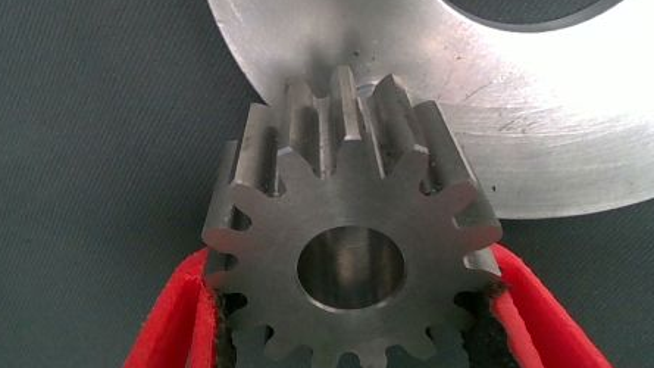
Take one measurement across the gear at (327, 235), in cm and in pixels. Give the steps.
Real size ≈ 3.8 cm
Edge pixels: (222, 292), (465, 163)
Apparent size = sqrt((465 - 222)^2 + (292 - 163)^2) = 275 px
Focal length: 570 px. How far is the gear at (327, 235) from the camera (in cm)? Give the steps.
Depth = focal length * real size / apparent size = 570 * 3.8 / 275 = 7.9 cm
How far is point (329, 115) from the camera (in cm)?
8.7
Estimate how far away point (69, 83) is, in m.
0.139
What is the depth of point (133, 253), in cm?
15.5
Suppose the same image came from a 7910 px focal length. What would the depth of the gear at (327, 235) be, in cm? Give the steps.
Depth = focal length * real size / apparent size = 7910 * 3.8 / 275 = 109.3 cm
